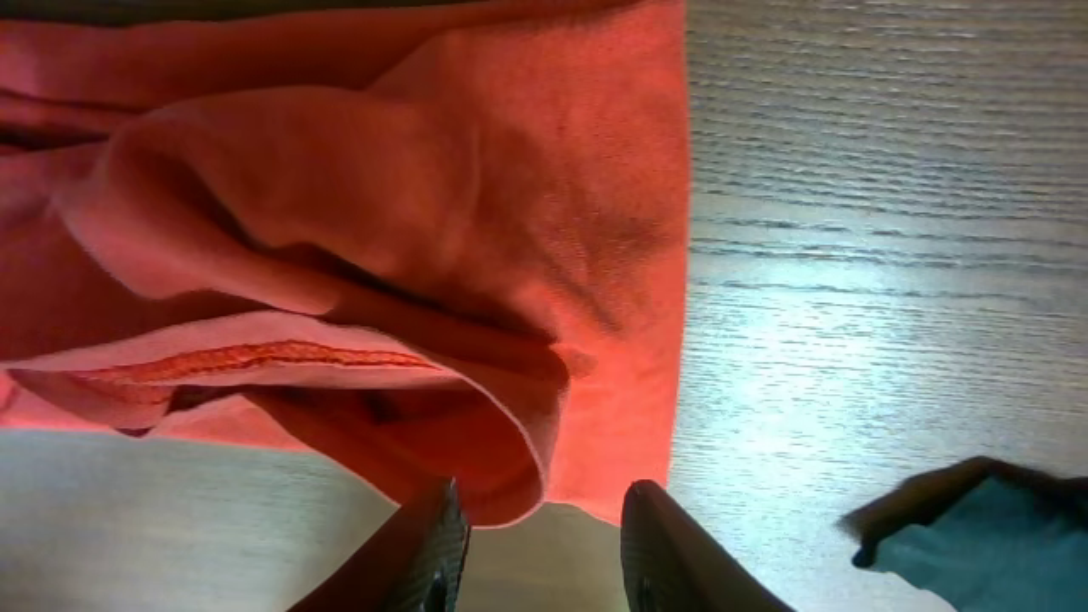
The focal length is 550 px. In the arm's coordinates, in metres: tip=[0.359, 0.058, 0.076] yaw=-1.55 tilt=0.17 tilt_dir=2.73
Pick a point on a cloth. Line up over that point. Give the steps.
Cloth: pixel (345, 203)
Where the gripper would land: (559, 279)
Error right in the picture ≈ -0.056 m
Error up in the picture ≈ 0.024 m
Picture right, in the arm's axes = (cos(yaw), sin(yaw)) = (cos(-1.55), sin(-1.55)) = (0.021, -1.000)
Picture up, in the arm's axes = (-sin(yaw), cos(yaw)) = (1.000, 0.021)
Move = error right · picture right + error up · picture up = -0.056 · (0.021, -1.000) + 0.024 · (1.000, 0.021) = (0.023, 0.057) m
New position = tip + move = (0.359, 0.058) + (0.023, 0.057) = (0.382, 0.115) m
Distance to move = √(0.023² + 0.057²) = 0.061 m
Already lined up (within 0.02 m)? 0.061 ≥ 0.02, so no
